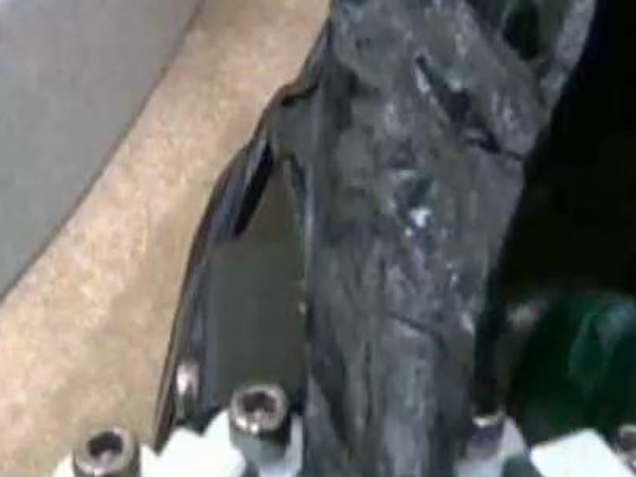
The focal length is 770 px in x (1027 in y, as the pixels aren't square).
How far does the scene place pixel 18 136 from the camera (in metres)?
0.551

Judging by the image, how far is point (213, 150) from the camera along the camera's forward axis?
0.685 m

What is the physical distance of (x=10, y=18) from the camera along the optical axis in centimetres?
51.5

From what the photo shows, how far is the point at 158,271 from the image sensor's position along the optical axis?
60.7cm

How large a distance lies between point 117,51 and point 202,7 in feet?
0.562

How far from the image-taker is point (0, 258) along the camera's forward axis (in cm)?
57.0

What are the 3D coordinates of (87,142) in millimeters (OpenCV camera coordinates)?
(-196, -61, 631)

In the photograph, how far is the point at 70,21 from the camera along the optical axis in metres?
0.574

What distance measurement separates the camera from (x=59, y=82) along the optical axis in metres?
0.579

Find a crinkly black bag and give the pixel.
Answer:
(436, 52)

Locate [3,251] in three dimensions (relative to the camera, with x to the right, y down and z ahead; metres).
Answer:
(-0.243, 0.007, 0.571)

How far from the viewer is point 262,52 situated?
0.762 metres
